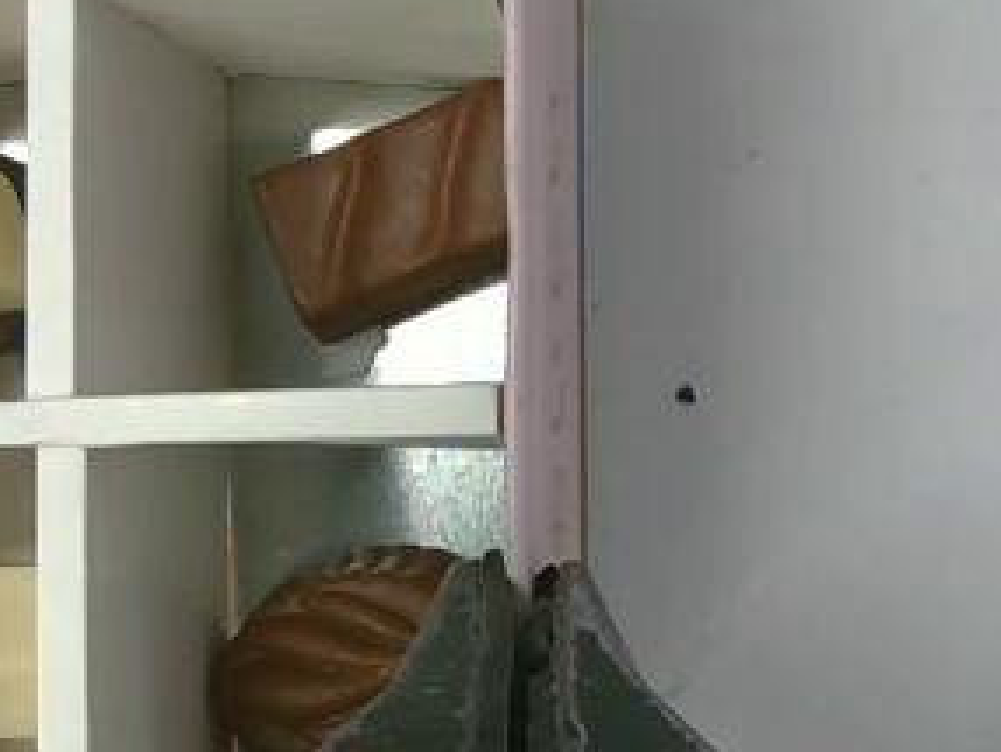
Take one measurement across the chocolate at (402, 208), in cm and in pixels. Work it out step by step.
Physical size ≈ 2.1 cm
Endpoints: (371, 130), (441, 301)
Size in pixels = √((441 − 371)² + (301 − 130)²) = 185 px
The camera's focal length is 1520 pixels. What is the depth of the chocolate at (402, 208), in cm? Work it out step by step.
Distance = focal length × physical size ÷ size in pixels = 1520 × 2.1 ÷ 185 = 17.3 cm
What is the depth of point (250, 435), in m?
0.146
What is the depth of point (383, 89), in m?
0.193
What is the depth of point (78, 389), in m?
0.150
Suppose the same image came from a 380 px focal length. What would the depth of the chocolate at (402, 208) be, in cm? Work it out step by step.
Distance = focal length × physical size ÷ size in pixels = 380 × 2.1 ÷ 185 = 4.3 cm
